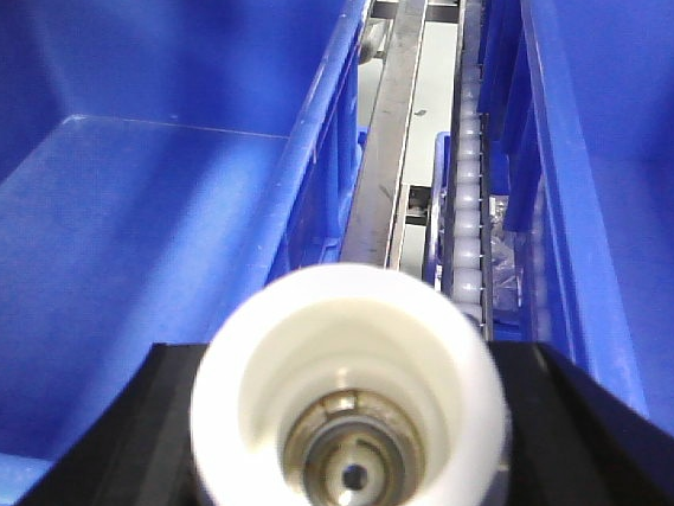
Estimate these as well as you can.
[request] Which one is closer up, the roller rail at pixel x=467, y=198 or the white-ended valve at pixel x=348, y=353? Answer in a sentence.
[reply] The white-ended valve is in front.
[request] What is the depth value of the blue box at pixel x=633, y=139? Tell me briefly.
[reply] Around 525 mm.
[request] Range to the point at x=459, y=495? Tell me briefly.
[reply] Maybe 75 mm.
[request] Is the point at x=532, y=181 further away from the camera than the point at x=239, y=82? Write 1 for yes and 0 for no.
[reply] 0
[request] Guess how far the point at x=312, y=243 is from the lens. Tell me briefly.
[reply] 428 mm or so.
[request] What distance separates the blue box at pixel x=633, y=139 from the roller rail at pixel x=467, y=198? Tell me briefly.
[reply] Just about 156 mm.
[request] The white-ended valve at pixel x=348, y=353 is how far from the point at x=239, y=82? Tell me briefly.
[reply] Straight line: 505 mm.
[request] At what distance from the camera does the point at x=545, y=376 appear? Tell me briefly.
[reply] 96 mm.
